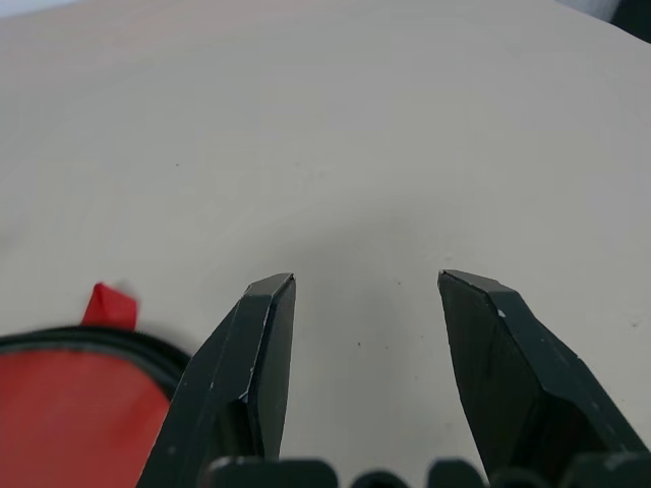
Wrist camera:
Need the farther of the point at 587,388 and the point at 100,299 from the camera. point at 100,299
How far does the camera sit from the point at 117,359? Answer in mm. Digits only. 170
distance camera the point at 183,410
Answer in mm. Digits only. 59
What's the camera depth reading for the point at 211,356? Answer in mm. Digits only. 66
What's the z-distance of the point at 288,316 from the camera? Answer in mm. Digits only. 87
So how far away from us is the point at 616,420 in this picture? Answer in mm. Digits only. 58
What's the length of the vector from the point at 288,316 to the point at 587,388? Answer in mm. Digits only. 55
